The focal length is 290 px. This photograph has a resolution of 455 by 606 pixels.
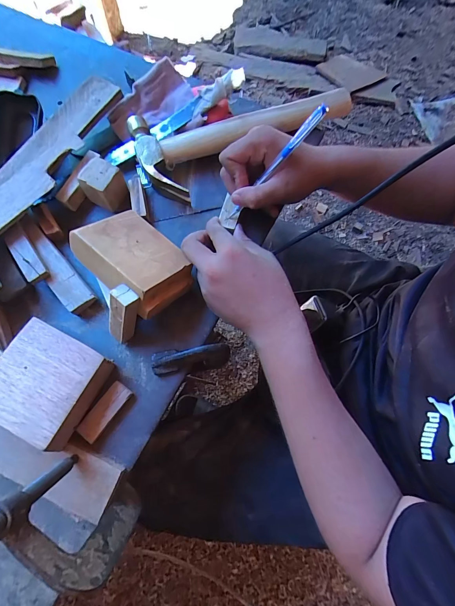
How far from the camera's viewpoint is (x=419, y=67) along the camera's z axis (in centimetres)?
154.8

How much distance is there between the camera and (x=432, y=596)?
197 millimetres

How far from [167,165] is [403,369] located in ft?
1.15

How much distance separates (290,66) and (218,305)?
1.68 m

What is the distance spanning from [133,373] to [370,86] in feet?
5.96

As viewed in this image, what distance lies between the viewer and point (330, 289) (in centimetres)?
50.3

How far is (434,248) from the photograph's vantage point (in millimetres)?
1187

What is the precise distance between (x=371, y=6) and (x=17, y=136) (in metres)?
2.30

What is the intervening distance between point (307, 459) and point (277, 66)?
5.781 feet

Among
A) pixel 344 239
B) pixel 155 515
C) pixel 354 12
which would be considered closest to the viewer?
pixel 155 515

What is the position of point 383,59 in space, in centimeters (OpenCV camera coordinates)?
(83.1, -130.3, 157.6)

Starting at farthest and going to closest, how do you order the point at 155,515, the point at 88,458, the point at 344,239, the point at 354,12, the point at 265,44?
1. the point at 354,12
2. the point at 265,44
3. the point at 344,239
4. the point at 155,515
5. the point at 88,458

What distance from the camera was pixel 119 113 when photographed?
1.247 ft

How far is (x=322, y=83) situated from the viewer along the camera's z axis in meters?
1.43

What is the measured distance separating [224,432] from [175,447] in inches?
3.15

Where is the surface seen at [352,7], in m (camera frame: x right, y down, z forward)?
(0.708, -1.681, 1.675)

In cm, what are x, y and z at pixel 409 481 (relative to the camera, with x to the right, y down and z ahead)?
(18.9, 18.5, 30.6)

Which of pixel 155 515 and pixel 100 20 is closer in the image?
pixel 155 515

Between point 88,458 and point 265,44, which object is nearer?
point 88,458

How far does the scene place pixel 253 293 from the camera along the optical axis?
27.5 centimetres

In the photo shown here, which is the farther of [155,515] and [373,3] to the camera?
[373,3]

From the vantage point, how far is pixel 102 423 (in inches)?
11.14

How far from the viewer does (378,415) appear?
347 millimetres
